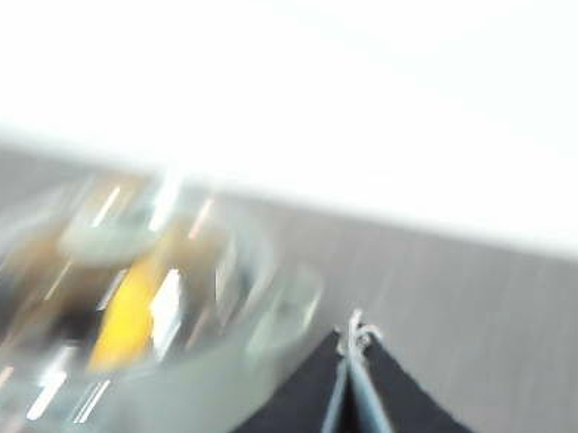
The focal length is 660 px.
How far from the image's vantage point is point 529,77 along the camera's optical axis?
748 millimetres

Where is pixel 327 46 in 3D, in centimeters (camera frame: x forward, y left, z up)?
(82.1, -4.8, 21.0)

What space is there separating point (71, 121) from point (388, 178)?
0.477 meters

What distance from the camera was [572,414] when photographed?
0.562 meters

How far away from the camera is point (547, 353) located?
24.96 inches

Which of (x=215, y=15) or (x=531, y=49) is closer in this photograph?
(x=531, y=49)

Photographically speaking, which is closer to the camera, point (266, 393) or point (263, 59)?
point (266, 393)

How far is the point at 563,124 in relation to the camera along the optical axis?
759 millimetres

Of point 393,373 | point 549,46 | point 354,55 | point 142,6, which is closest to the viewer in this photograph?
point 393,373

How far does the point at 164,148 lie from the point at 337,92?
0.281m

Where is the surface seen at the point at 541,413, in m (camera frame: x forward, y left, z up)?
(0.565, -0.220, -0.172)

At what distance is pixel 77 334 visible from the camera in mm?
585

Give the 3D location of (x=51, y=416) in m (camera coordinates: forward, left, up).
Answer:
(0.422, 0.143, -0.121)

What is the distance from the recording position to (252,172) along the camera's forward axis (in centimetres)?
94.7

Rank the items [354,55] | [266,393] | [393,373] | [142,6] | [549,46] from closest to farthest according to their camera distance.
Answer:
[393,373] → [266,393] → [549,46] → [354,55] → [142,6]

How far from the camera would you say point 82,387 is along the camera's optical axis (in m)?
0.420

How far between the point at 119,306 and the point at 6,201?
36.3 cm

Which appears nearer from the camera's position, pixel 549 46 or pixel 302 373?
pixel 302 373

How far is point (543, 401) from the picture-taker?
0.577 m

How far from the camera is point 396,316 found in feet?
2.245

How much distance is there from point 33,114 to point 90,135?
95 millimetres

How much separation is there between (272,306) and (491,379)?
0.789ft

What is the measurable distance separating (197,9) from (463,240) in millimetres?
446
